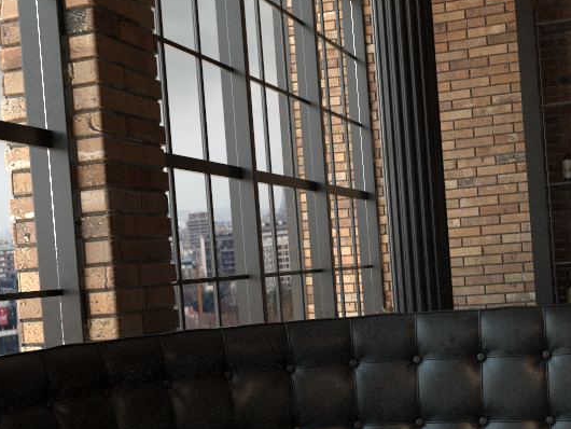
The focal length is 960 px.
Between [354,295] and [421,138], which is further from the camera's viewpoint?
[354,295]

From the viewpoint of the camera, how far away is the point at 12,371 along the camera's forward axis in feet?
7.11

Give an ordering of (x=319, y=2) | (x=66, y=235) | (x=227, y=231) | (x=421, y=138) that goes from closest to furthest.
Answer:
(x=421, y=138) < (x=66, y=235) < (x=227, y=231) < (x=319, y=2)

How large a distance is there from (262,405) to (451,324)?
1.87ft

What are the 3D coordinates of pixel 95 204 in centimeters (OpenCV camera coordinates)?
(-66, -3, 335)

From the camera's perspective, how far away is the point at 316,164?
6141mm

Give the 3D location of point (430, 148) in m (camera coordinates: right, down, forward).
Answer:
(0.47, -0.21, 3.12)

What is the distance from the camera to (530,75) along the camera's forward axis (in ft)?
22.7

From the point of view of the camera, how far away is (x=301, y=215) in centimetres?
586

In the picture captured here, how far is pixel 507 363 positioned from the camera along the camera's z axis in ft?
8.34

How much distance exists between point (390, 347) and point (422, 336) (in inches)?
3.7

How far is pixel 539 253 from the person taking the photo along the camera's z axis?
6.85 metres

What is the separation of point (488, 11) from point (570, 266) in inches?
78.1

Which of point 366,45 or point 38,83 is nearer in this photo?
point 38,83

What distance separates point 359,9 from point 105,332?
464cm

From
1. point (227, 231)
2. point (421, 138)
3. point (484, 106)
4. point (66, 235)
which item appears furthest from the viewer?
point (484, 106)

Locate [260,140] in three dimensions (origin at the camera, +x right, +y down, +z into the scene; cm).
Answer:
(-14, -40, 533)

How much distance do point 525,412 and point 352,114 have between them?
4.83 metres

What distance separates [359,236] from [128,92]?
12.1 ft

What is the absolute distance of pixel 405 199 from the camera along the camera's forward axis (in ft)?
10.2

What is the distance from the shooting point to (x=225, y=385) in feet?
8.51

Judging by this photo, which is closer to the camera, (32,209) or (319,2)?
(32,209)

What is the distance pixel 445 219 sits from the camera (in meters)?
3.15
